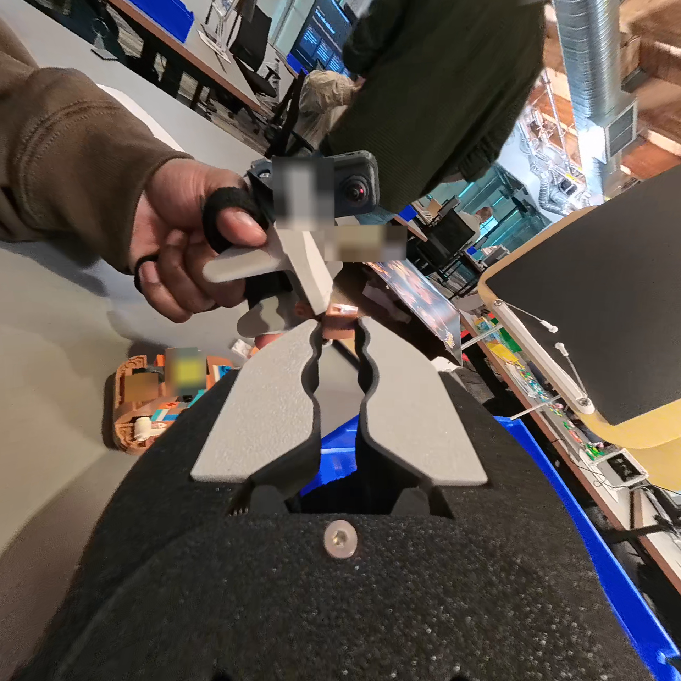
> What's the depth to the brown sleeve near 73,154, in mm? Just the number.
176
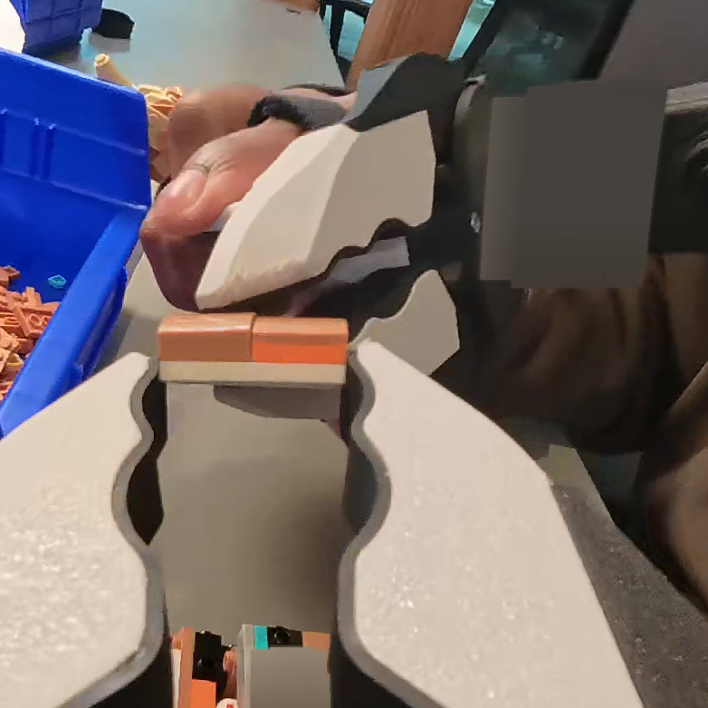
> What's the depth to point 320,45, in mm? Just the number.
1420
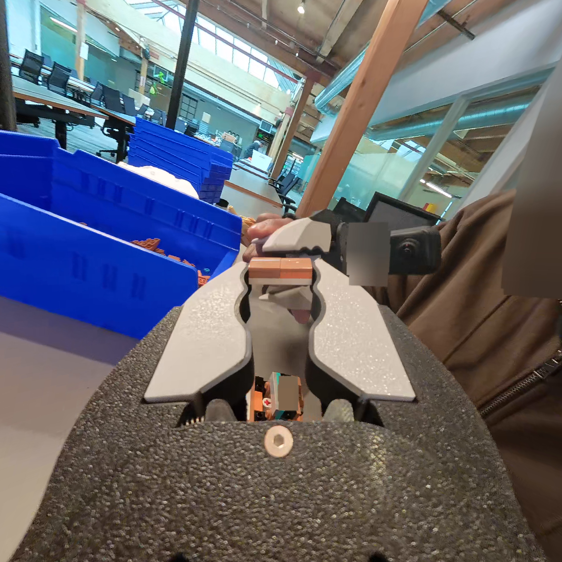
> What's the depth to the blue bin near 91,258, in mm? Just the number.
183
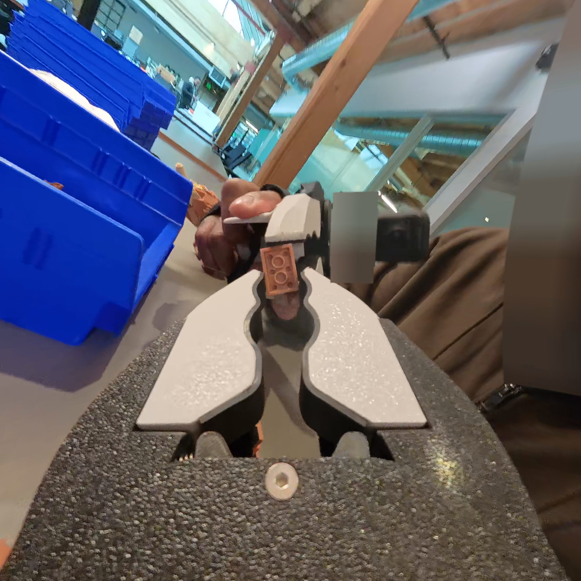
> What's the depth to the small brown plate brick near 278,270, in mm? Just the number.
138
